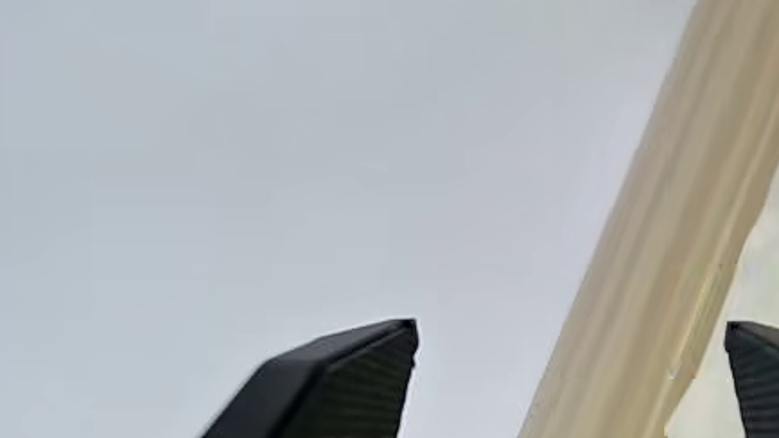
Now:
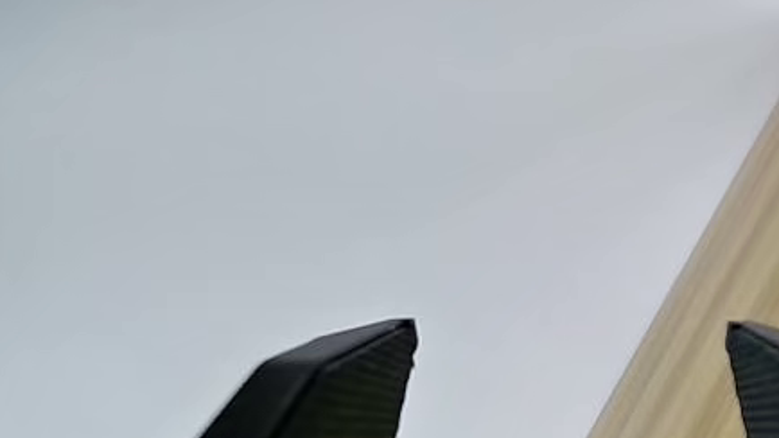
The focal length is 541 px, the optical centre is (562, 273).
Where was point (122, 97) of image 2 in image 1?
out of view
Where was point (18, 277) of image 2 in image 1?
out of view
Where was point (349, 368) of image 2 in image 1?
on the gripper
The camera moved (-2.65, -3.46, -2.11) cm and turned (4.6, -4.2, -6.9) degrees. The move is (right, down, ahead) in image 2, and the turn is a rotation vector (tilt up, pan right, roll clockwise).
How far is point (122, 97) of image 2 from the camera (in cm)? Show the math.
Match in image 1: out of view, so can't triangulate
Depth by eye ≈ 62.6 cm
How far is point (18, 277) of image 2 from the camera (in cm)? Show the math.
Match in image 1: out of view, so can't triangulate
Depth by eye ≈ 58.2 cm
